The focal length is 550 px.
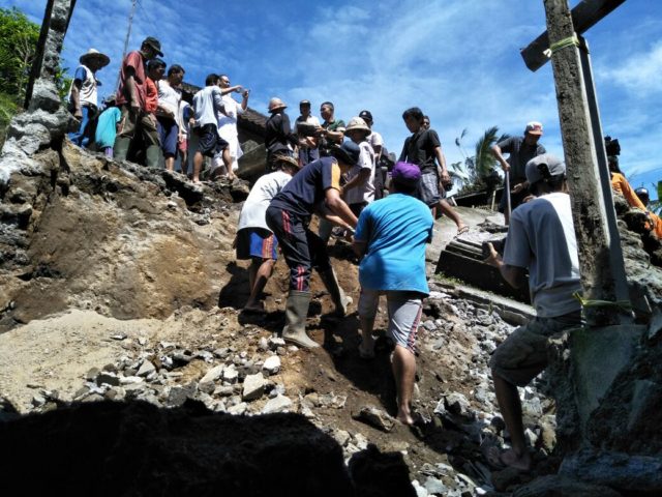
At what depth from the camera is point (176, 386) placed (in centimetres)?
420

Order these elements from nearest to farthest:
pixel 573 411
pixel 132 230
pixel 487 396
pixel 573 411 < pixel 487 396 < pixel 132 230

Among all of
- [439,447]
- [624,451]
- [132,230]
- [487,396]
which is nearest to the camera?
[624,451]

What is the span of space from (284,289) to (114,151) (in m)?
3.11

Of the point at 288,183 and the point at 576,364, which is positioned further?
the point at 288,183

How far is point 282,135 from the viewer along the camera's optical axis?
307 inches

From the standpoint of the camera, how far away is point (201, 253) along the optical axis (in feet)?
21.1

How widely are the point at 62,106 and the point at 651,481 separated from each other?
632cm

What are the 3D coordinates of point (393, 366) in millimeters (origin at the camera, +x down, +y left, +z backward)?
(857, -457, -4027)

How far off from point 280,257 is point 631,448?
4.83 meters

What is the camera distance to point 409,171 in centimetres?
454

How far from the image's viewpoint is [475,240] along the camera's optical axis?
740cm

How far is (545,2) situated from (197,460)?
129 inches

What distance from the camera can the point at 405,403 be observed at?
13.1ft

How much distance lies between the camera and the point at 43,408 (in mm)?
3812

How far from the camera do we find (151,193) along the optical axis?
6836 millimetres

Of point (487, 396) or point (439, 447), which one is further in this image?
point (487, 396)

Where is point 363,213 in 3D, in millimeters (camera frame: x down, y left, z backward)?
(-283, -266, -4504)

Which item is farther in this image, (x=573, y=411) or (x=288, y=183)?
(x=288, y=183)

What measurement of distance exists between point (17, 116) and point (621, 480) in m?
6.08

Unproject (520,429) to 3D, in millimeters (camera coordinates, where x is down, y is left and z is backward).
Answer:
(1134, -1193, -3467)

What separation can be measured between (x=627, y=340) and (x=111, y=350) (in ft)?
13.0

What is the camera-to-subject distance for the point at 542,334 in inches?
131
